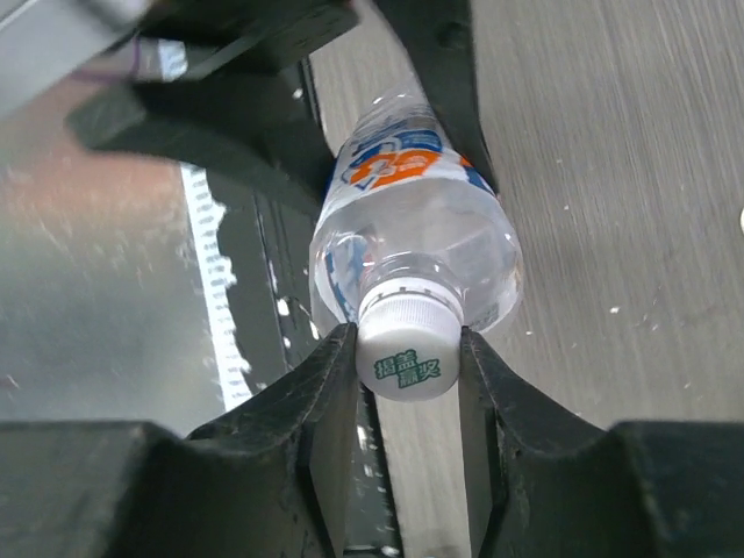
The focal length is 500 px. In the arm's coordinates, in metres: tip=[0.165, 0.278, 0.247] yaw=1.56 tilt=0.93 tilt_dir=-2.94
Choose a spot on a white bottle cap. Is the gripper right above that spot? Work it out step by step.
White bottle cap: pixel (410, 316)
Spot straight below the gripper: (408, 337)
Error right in the picture: about 0.005 m
Error up in the picture: about 0.007 m
Picture right, in the arm's axes = (cos(yaw), sin(yaw)) = (cos(1.56), sin(1.56)) = (0.011, 1.000)
Picture up, in the arm's axes = (-sin(yaw), cos(yaw)) = (-1.000, 0.011)
Move = error right * picture right + error up * picture up = 0.005 * (0.011, 1.000) + 0.007 * (-1.000, 0.011) = (-0.007, 0.005) m
New position = tip + move = (0.165, 0.278) + (-0.007, 0.005) = (0.158, 0.283) m
Length of the move = sqrt((-0.007)^2 + 0.005^2) = 0.009 m
Lined up (within 0.02 m)? 0.009 < 0.02, so yes
